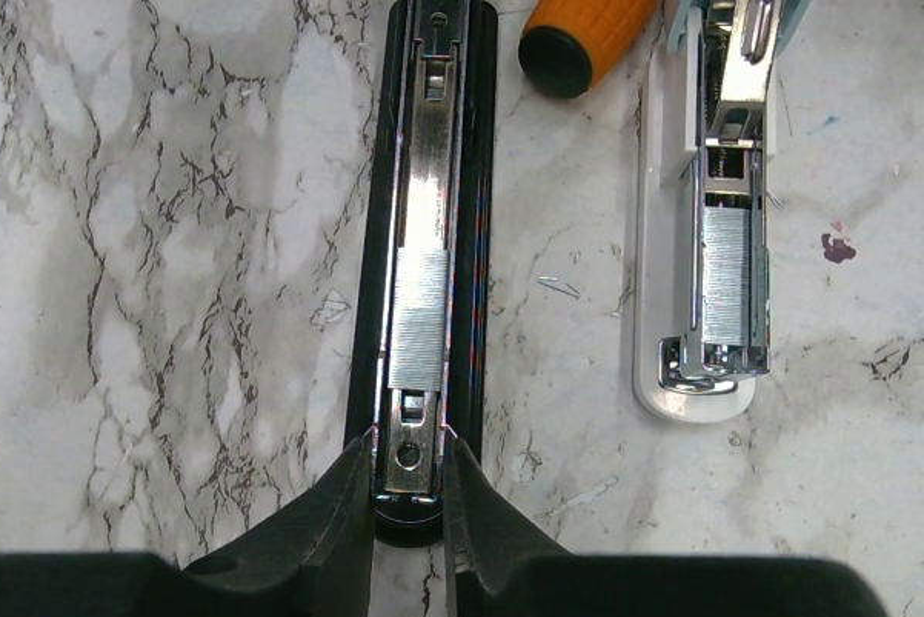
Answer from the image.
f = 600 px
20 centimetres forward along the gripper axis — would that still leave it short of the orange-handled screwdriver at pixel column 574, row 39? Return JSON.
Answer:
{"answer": false}
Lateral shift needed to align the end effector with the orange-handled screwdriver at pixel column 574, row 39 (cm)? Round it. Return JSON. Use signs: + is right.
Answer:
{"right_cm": 4}
